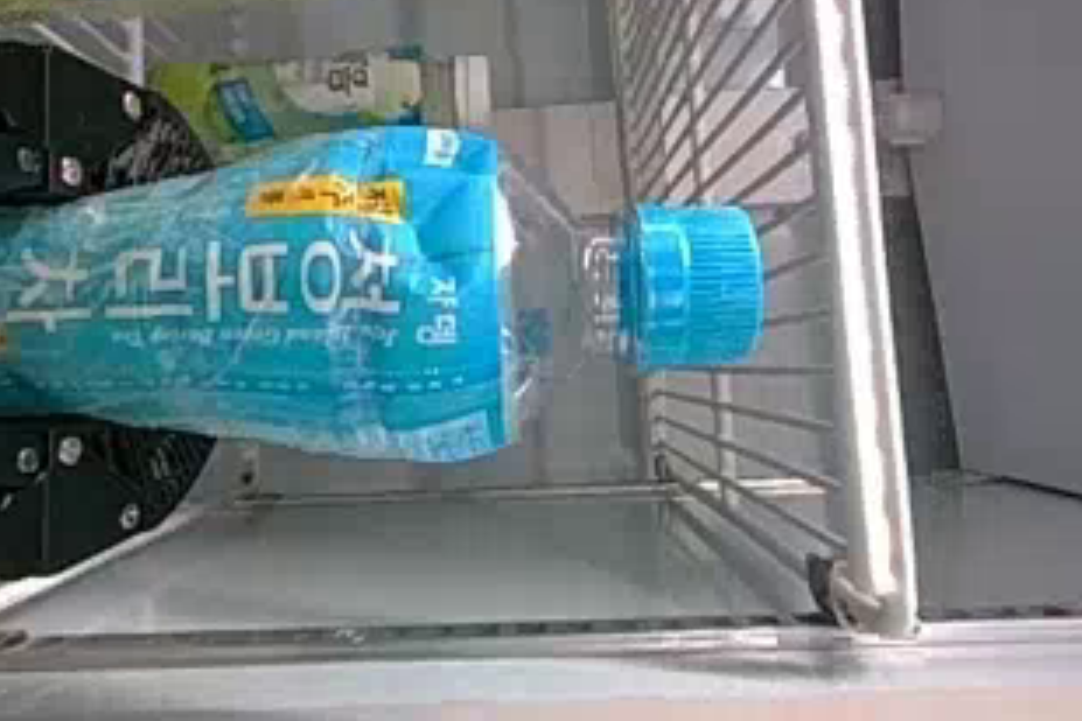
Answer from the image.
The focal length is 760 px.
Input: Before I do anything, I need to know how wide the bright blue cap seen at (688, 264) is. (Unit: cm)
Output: 2.4 cm
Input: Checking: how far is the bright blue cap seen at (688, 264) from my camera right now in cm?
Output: 13.4 cm
